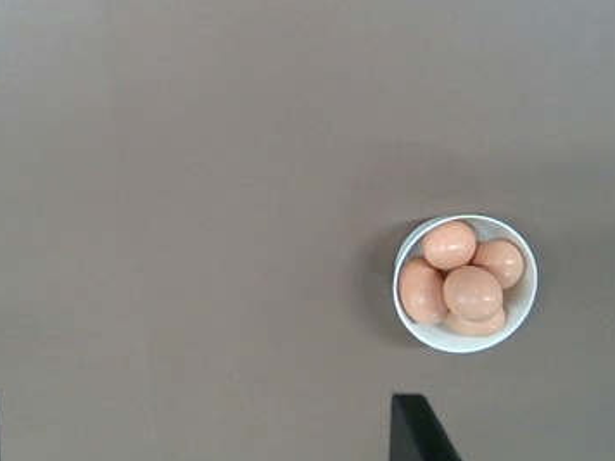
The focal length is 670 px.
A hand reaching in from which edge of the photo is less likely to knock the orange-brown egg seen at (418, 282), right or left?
left
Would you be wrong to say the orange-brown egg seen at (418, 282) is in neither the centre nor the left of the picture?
no
